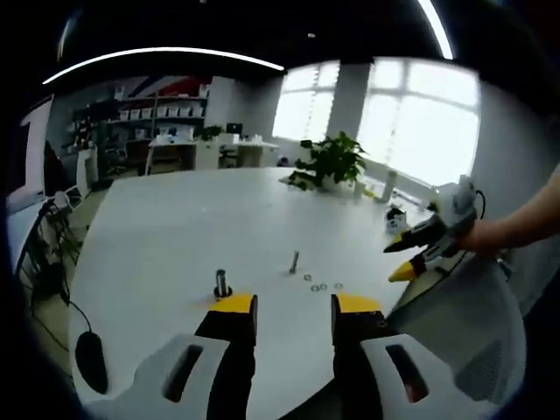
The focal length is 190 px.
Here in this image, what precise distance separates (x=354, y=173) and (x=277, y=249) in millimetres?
752

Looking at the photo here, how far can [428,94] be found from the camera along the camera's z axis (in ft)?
5.571

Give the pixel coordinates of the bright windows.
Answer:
(420, 122)

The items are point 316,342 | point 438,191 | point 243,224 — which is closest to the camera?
point 438,191

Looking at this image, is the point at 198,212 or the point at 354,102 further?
the point at 354,102

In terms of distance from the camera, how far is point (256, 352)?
0.742 feet

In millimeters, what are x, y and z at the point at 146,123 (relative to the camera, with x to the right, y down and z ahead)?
(-3968, -2449, 3438)

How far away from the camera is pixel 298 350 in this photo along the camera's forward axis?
241 mm

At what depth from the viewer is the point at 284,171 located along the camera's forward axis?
139.2cm

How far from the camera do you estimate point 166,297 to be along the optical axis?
26.5 centimetres

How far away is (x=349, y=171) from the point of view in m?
1.014

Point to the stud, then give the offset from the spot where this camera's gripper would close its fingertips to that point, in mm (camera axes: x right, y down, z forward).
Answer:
[294, 262], offset (8, 57, 280)

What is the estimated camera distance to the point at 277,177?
1.183 metres

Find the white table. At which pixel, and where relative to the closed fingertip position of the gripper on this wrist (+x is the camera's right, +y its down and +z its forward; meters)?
(175, 227), offset (-0.342, -0.008, 0.346)

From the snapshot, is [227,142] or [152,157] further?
[152,157]

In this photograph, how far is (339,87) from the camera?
8.997ft

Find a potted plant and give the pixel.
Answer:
(328,162)

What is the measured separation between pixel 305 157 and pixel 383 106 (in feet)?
6.436

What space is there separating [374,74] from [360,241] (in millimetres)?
3128

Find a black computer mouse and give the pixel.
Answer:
(91, 360)

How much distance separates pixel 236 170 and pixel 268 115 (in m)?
4.127

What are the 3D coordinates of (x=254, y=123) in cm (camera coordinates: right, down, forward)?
(-114.0, -270.3, 505.1)
